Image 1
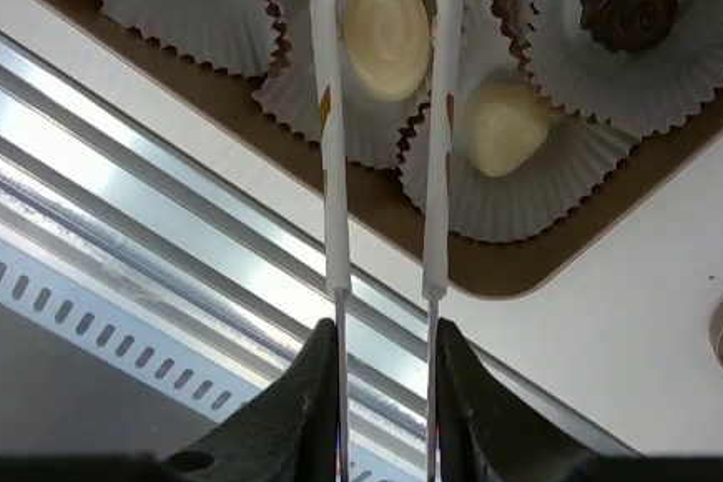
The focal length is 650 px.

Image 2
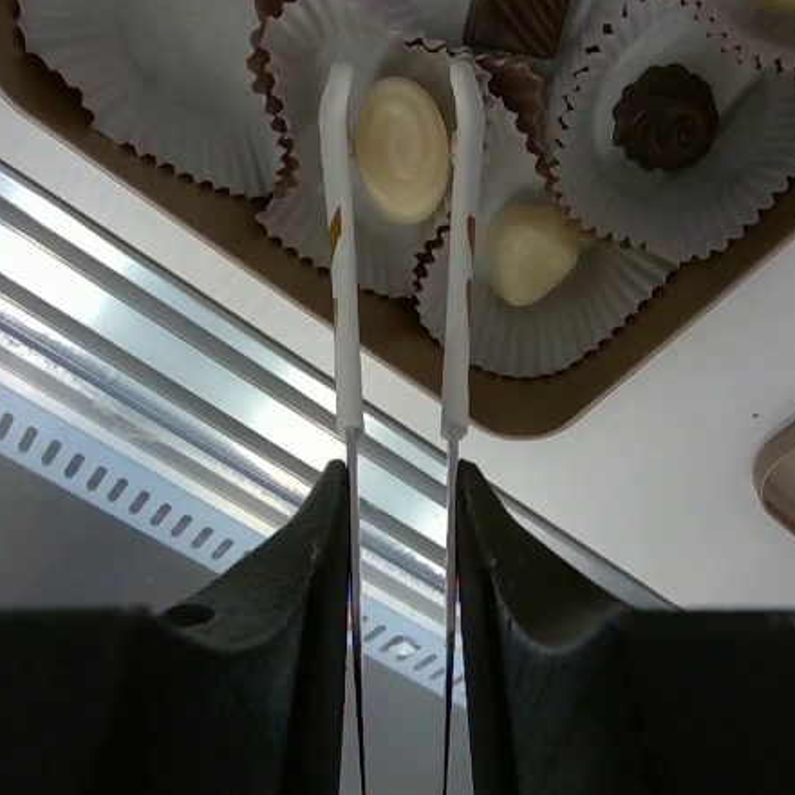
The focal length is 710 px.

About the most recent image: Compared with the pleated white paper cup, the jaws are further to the left in the image.
